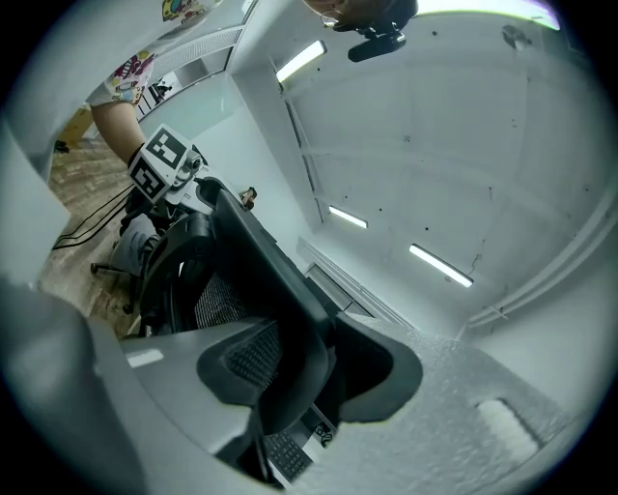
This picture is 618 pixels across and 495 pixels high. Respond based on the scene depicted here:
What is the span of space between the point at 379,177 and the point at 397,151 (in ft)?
2.024

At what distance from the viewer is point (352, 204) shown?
3434 millimetres

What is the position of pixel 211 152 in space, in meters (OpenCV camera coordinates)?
(-1.798, -1.705, 2.163)

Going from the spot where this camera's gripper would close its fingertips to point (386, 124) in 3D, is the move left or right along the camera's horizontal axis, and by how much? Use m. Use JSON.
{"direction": "right", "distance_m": 1.086}

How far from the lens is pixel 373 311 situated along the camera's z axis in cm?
291.3

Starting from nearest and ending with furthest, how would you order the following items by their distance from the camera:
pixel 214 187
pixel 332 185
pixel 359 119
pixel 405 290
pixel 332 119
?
1. pixel 214 187
2. pixel 359 119
3. pixel 332 119
4. pixel 405 290
5. pixel 332 185

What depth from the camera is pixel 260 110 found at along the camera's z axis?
88.88 inches

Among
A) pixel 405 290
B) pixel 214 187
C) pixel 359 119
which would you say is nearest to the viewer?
pixel 214 187

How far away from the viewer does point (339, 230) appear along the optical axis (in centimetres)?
450.4

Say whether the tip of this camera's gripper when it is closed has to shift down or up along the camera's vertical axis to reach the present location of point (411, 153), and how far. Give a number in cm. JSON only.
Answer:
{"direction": "up", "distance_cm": 128.6}

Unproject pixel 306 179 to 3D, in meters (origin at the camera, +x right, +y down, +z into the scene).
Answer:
(-0.060, -1.763, 3.790)

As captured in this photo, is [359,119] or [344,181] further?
[344,181]

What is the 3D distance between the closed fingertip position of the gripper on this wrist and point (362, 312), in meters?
3.667

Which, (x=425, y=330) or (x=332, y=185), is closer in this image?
(x=425, y=330)

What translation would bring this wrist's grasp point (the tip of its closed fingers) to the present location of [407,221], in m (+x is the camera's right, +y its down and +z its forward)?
(1.846, -0.465, 2.291)

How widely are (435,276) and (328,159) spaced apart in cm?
340.6

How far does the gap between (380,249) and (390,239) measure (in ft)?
1.701

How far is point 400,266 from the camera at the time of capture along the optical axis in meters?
3.180

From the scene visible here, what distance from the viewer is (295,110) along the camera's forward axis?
2.572 metres

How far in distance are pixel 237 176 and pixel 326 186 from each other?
2241 mm

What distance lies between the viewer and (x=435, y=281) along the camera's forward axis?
2.467 metres

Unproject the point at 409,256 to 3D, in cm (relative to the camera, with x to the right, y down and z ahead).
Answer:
(220.9, 27.6, 282.2)

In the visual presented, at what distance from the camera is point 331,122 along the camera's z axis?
7.236 ft

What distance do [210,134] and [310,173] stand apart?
2.526 metres

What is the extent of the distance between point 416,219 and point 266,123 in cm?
347.4

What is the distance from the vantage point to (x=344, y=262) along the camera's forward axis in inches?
146.88

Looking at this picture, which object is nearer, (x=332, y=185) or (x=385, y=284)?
(x=385, y=284)
